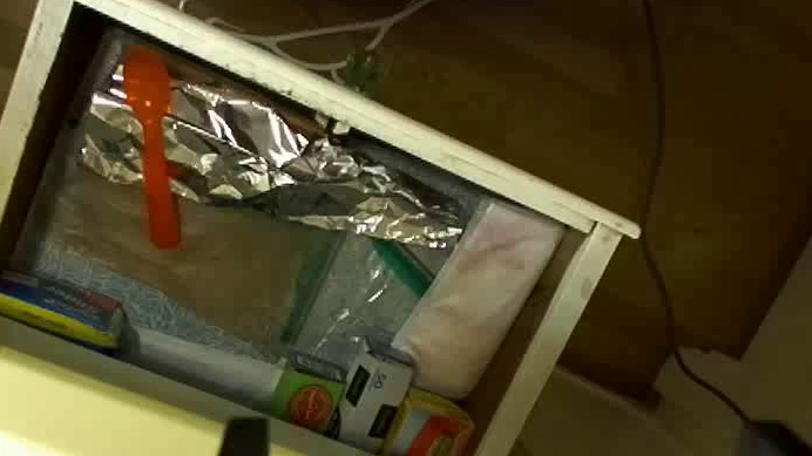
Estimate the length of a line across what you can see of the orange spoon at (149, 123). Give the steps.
Physical size ~ 14.6 cm
Edges: (145, 48), (156, 246)
Size in pixels = sqrt((156 - 145)**2 + (246 - 48)**2) = 198 px
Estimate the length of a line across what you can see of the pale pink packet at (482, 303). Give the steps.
Physical size ~ 7.2 cm
Edges: (438, 276), (514, 322)
Size in pixels = sqrt((514 - 438)**2 + (322 - 276)**2) = 89 px
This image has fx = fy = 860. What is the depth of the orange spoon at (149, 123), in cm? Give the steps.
Depth = focal length * physical size / size in pixels = 860 * 14.6 / 198 = 63.4 cm
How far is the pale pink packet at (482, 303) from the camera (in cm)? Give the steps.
Depth = focal length * physical size / size in pixels = 860 * 7.2 / 89 = 69.6 cm
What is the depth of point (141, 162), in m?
0.64
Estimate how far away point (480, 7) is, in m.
1.28
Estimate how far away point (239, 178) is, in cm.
64.6
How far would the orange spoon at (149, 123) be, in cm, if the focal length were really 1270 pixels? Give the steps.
Depth = focal length * physical size / size in pixels = 1270 * 14.6 / 198 = 93.6 cm
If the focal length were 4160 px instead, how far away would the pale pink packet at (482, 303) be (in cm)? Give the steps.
Depth = focal length * physical size / size in pixels = 4160 * 7.2 / 89 = 336.5 cm
